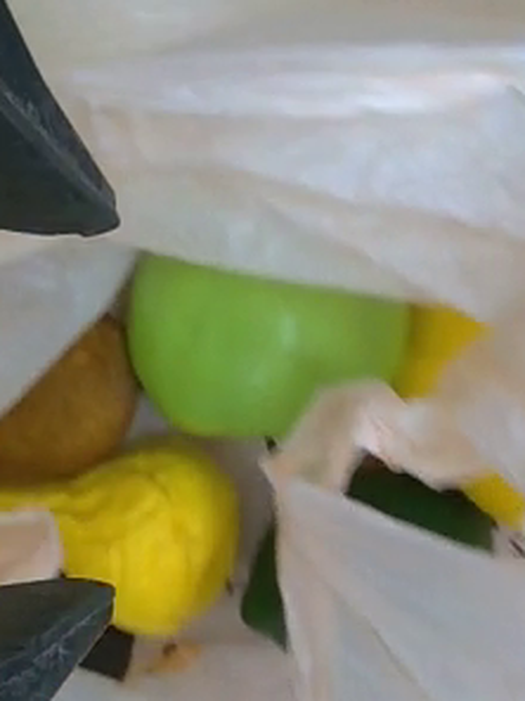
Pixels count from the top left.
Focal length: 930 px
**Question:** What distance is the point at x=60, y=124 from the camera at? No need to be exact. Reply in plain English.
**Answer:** Close to 12cm.

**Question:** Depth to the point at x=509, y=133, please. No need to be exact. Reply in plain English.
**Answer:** 19cm or so.

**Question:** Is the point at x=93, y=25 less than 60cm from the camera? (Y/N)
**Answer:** Y.

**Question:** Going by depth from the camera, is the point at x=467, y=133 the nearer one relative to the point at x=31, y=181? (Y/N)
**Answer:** N.

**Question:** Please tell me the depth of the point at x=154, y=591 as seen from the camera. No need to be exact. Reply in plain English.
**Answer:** Roughly 28cm from the viewpoint.

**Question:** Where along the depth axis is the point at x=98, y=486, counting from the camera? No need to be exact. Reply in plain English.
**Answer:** The point at x=98, y=486 sits about 28cm away.

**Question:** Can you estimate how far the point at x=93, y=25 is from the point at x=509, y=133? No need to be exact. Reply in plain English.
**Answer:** They're about 15cm apart.

